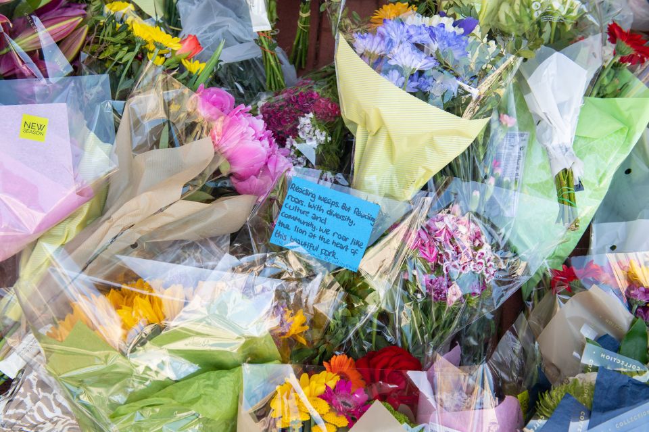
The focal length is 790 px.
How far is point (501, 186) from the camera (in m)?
1.152
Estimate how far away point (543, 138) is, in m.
1.186
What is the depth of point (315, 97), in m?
1.193
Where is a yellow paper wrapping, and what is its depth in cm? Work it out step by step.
Location: (395, 130)
Endpoints: (336, 52), (436, 172)
Size in pixels = sqrt((436 - 336)**2 + (172 - 52)**2) = 156 px
Real size ~ 21.2 cm
Depth = focal length * real size / size in pixels = 790 * 21.2 / 156 = 107.4 cm
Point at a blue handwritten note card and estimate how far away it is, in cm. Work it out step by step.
Location: (324, 223)
Endpoints: (281, 209), (369, 238)
Size in pixels = sqrt((369 - 281)**2 + (238 - 209)**2) = 93 px
Real size ~ 12.2 cm
Depth = focal length * real size / size in pixels = 790 * 12.2 / 93 = 103.6 cm
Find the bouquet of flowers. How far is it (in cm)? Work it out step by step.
Location: (446, 269)
Endpoints: (345, 346), (535, 198)
Size in pixels = sqrt((535 - 345)**2 + (346 - 198)**2) = 241 px
Real size ~ 33.5 cm
Depth = focal length * real size / size in pixels = 790 * 33.5 / 241 = 109.8 cm
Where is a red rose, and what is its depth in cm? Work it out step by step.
Location: (390, 376)
Endpoints: (370, 351), (415, 405)
Size in pixels = sqrt((415 - 370)**2 + (405 - 351)**2) = 70 px
Real size ~ 8.9 cm
Depth = focal length * real size / size in pixels = 790 * 8.9 / 70 = 100.4 cm
